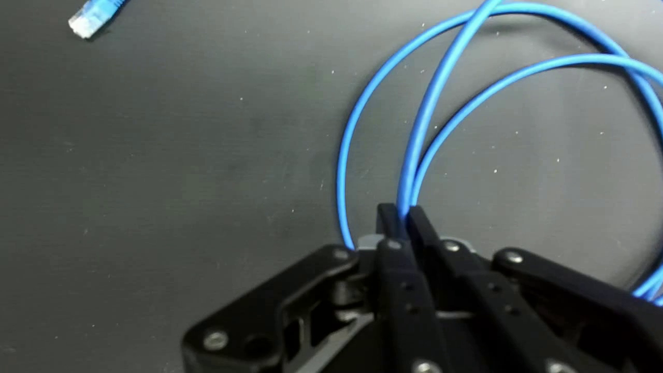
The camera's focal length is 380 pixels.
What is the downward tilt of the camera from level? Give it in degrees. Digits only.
74

